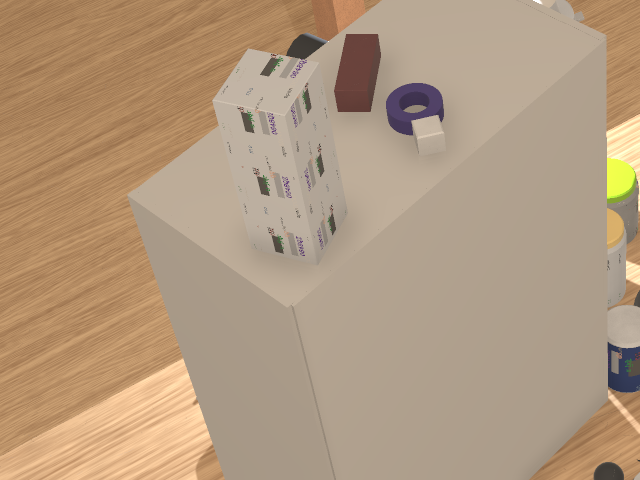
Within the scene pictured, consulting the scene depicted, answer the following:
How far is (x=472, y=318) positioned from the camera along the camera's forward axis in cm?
167.7

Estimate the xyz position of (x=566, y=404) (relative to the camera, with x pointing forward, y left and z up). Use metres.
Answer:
(1.979, -0.325, -0.217)

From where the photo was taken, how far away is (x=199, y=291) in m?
1.561

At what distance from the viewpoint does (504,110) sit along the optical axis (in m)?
1.546

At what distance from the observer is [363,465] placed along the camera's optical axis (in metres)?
1.655

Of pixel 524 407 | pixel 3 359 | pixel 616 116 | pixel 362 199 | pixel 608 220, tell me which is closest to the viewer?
pixel 362 199

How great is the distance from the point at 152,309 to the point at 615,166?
1.442 meters

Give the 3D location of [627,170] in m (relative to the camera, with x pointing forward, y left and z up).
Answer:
(2.201, -0.451, 0.102)

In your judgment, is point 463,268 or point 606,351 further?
point 606,351

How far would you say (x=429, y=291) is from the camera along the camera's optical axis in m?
1.579

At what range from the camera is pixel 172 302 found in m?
1.647

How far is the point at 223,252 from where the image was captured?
4.817 feet

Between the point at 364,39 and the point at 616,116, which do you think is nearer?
the point at 364,39

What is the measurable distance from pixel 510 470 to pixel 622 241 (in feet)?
1.235

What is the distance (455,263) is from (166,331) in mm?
1807

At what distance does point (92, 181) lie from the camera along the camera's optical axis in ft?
12.077

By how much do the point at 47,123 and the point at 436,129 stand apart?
8.179ft
